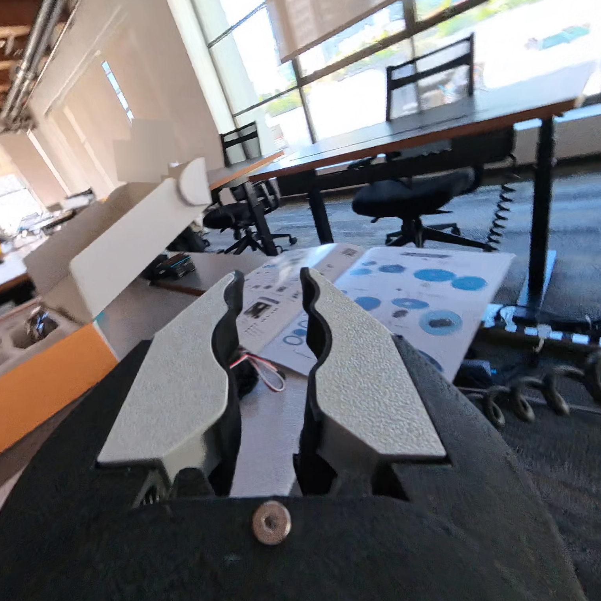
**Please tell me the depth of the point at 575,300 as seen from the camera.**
4.4 ft

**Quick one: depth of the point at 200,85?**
12.8 ft

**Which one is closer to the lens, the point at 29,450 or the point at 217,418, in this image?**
the point at 217,418

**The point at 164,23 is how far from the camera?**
12.1 ft

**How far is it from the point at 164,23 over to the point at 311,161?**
13.0 ft

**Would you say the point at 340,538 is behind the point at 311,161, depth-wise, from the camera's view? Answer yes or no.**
no

